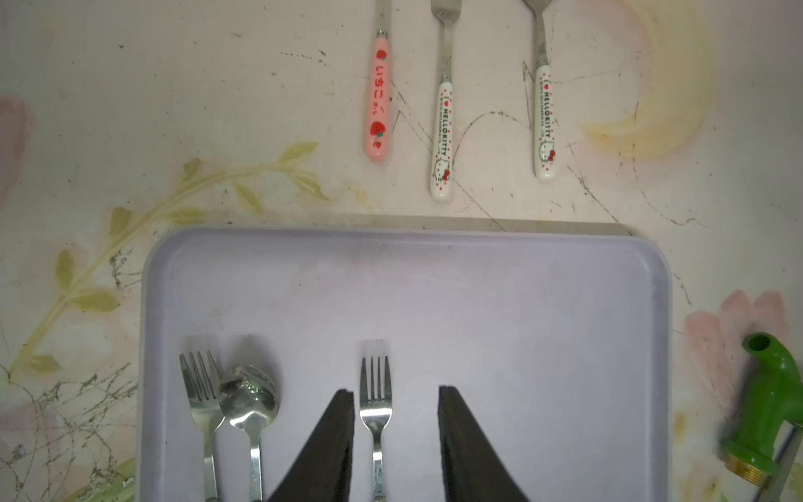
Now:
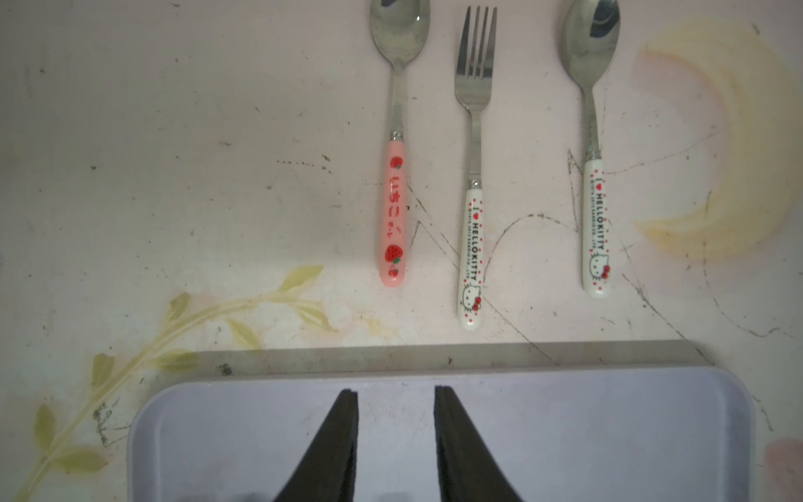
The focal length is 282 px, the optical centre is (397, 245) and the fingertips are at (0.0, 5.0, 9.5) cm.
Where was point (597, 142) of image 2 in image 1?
[546, 55]
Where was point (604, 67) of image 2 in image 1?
out of view
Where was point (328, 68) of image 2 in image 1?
out of view
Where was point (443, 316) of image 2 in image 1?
[418, 191]
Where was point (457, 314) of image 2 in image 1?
[430, 188]
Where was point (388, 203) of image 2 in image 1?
[374, 87]
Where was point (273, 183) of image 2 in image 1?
[277, 70]
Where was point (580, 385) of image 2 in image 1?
[532, 253]
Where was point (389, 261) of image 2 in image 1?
[374, 134]
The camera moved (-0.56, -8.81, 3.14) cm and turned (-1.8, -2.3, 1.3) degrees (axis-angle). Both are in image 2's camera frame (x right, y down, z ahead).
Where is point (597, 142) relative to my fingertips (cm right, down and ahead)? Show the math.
Match in image 1: (546, 55)
Lens distortion: small
With the camera's turn undone = (546, 55) rotated by (1.8, 2.3, -1.3) degrees = (560, 34)
Disparity in y = 34 - 142 = -108 px
Pixels from centre = 34 - 245 = -211 px
Depth = (focal length * move down - pixels from centre * move ahead) / disparity = (282 * (-8.81) - (-211) * 3.14) / (-108) = (-2484.42 - (-662.54)) / (-108) = -1821.88 / (-108) = 16.9 cm
Right of the camera: about 12.0 cm
Down from the camera: about -5.8 cm
From the fingertips = (right, down, depth) - fingertips = (12.0, -5.8, 16.9) - (0.0, 5.0, 9.5) = (12.0, -10.8, 7.4) cm
Between the fingers? no
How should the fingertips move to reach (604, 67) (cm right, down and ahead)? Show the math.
Match in image 1: out of view, so can't triangulate
Estimated depth: about 18.1 cm
Right of the camera: about 13.4 cm
Down from the camera: about -10.7 cm
From the fingertips = (right, down, depth) - fingertips = (13.4, -10.7, 18.1) - (0.0, 5.0, 9.5) = (13.4, -15.7, 8.6) cm
Between the fingers? no
